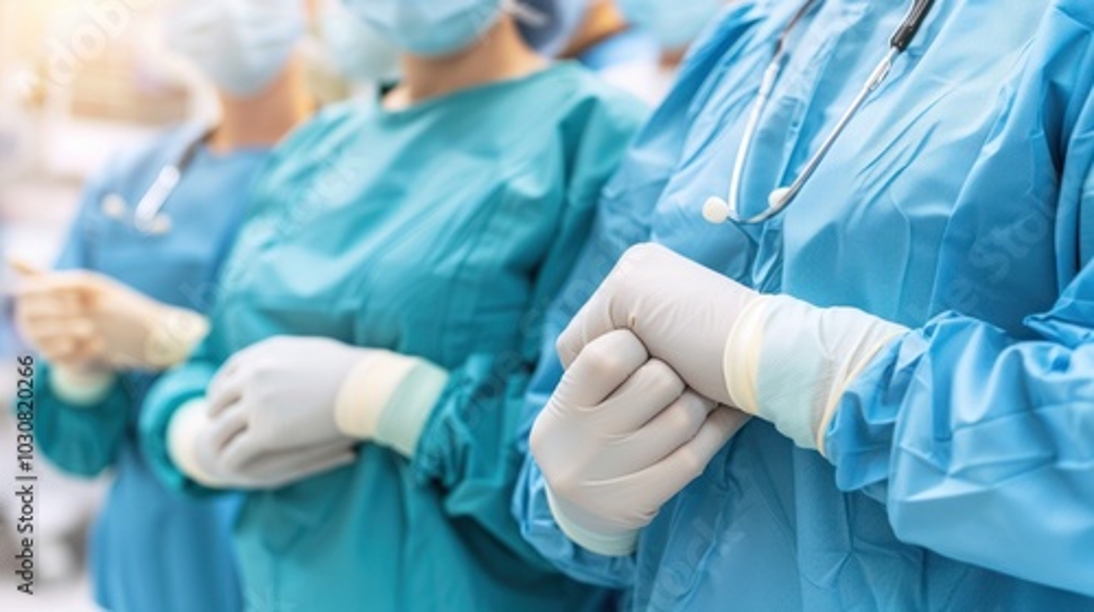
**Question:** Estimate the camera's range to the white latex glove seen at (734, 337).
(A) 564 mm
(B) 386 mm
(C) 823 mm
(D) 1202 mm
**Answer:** D

